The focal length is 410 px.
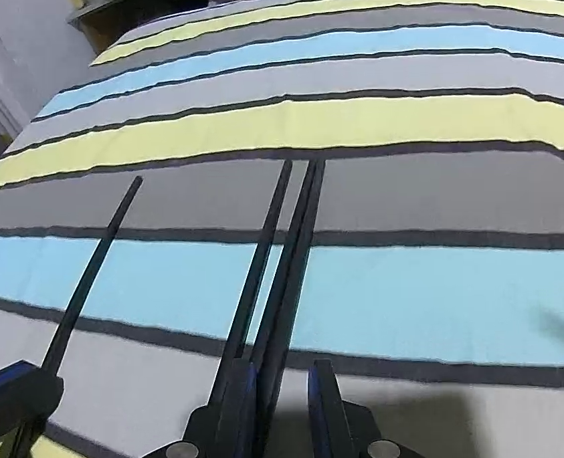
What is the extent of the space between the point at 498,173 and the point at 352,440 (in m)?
0.132

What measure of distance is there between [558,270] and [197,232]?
0.152 meters

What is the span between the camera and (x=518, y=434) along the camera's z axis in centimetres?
9.4

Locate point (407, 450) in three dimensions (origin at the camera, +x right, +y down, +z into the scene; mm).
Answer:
(25, 44, 71)

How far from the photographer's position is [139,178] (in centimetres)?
22.9

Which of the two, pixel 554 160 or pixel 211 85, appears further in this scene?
pixel 211 85

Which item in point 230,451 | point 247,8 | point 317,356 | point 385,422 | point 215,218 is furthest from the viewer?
point 247,8

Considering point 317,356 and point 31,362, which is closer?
point 317,356

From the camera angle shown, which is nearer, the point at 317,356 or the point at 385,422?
the point at 385,422

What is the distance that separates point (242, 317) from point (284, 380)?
1.21 inches

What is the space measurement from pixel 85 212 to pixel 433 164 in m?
0.191

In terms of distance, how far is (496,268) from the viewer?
5.18 inches

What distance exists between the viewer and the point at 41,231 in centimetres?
22.9

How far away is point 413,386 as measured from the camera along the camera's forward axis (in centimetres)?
11.4

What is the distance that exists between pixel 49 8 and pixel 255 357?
134.7 cm

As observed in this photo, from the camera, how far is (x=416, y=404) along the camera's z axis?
0.110m

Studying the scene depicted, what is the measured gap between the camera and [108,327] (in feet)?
0.535

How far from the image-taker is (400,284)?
0.139m

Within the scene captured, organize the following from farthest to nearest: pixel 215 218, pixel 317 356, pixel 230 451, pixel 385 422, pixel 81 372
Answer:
pixel 215 218, pixel 81 372, pixel 317 356, pixel 385 422, pixel 230 451

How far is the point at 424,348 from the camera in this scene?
0.121m

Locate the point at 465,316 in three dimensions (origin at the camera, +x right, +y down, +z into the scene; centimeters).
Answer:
(6.1, 2.8, 12.4)

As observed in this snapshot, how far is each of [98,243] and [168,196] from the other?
4.5cm

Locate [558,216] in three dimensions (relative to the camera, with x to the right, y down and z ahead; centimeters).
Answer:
(11.0, -0.8, 13.7)
